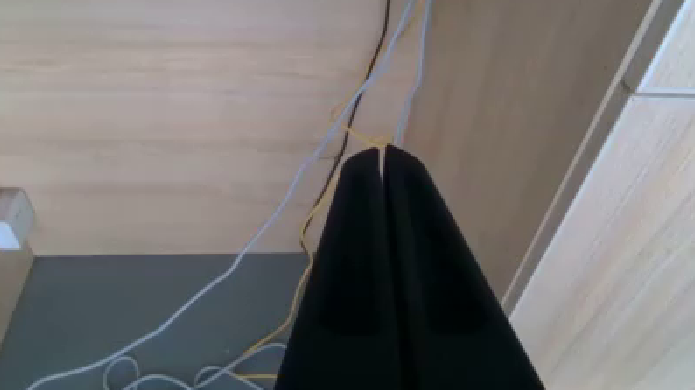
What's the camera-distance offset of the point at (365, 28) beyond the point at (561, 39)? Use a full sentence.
Compared with the point at (561, 39), the point at (365, 28) is farther from the lens by 400 mm.
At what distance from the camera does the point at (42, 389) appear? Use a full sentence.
The picture puts the point at (42, 389) at a depth of 1020 mm.
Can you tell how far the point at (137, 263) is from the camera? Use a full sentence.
The range from the camera to the point at (137, 263) is 1188 mm.
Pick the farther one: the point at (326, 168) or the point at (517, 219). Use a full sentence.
Between the point at (326, 168) and the point at (517, 219), the more distant from the lens is the point at (326, 168).
